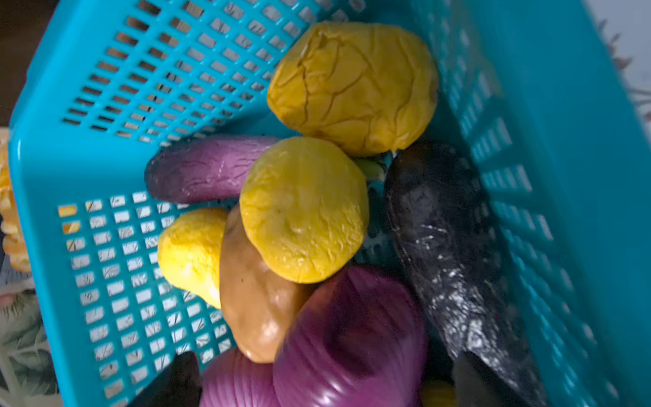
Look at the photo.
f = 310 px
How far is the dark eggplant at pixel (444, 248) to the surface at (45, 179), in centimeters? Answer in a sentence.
A string stretched from the dark eggplant at pixel (444, 248) to the surface at (45, 179) would measure 23.3 cm.
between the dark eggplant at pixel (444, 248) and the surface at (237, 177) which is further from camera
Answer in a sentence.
Of the dark eggplant at pixel (444, 248) and the surface at (237, 177), the one sitting further away is the surface at (237, 177).
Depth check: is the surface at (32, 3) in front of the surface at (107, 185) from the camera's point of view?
No
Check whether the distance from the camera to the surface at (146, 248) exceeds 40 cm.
No
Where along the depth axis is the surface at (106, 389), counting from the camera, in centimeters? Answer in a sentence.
From the viewpoint of this photo, the surface at (106, 389) is 18.3 cm away.
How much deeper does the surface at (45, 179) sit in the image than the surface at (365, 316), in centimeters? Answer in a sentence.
The extra depth of the surface at (45, 179) over the surface at (365, 316) is 7.1 cm.
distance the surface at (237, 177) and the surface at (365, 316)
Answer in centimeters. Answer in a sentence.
The straight-line distance between the surface at (237, 177) and the surface at (365, 316) is 10.4 cm.
